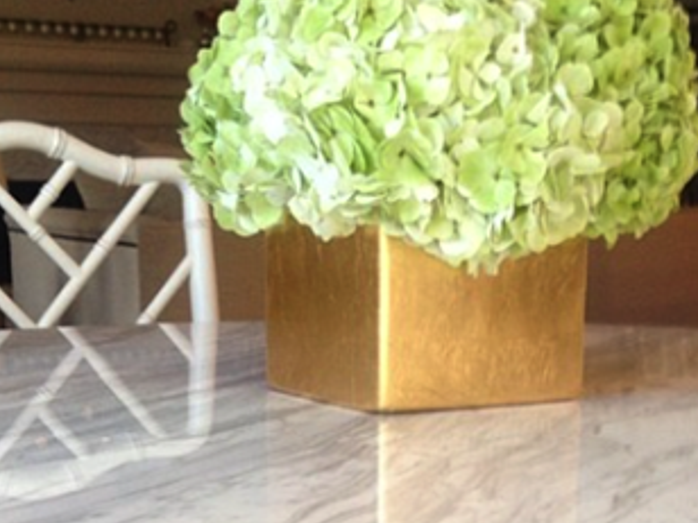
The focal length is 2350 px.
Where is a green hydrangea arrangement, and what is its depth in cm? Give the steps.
Pixel: (449, 93)
Endpoints: (186, 98), (694, 93)
Size in the image = √((694 − 186)² + (98 − 93)²) = 508 px
True size ≈ 39.0 cm
Distance = focal length × true size ÷ size in the image = 2350 × 39.0 ÷ 508 = 180.4 cm
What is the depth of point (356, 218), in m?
1.813
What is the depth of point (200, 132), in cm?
191.7
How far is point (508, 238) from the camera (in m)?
1.817
